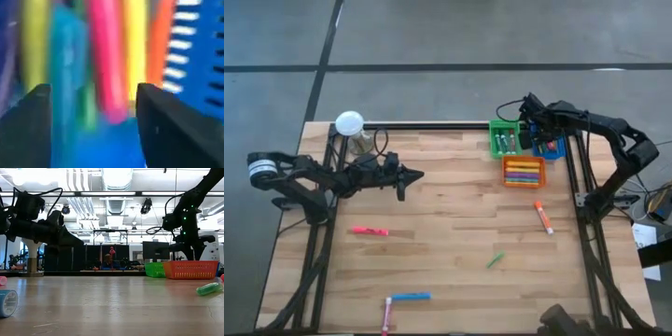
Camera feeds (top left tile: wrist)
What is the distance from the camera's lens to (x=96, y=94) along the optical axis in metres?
0.150

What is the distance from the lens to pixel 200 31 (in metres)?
0.162

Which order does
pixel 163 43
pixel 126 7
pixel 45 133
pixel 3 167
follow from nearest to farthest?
pixel 3 167 < pixel 45 133 < pixel 126 7 < pixel 163 43

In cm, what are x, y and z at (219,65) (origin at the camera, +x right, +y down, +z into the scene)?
(4.5, -0.9, 15.3)

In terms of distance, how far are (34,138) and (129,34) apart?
0.278 ft

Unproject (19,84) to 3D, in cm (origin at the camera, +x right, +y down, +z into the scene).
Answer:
(-3.9, 0.0, 14.3)

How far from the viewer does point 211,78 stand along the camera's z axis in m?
0.155

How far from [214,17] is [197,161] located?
97 mm

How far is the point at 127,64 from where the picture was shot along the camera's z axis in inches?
5.92

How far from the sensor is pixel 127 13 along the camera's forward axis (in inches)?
5.71

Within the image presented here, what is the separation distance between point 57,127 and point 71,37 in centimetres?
3.4

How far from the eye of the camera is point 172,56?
17.6 centimetres

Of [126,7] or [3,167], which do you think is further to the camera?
[126,7]

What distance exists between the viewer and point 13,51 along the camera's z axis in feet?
0.447

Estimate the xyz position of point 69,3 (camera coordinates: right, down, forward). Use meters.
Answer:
(-0.018, -0.034, 0.141)

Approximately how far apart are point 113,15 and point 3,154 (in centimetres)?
8.9

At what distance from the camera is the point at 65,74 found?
128 mm

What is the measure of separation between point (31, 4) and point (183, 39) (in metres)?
0.077

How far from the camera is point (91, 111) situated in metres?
0.149

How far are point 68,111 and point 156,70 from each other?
55mm

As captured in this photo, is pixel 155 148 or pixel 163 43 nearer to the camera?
pixel 155 148

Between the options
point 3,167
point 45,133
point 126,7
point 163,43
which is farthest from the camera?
point 163,43
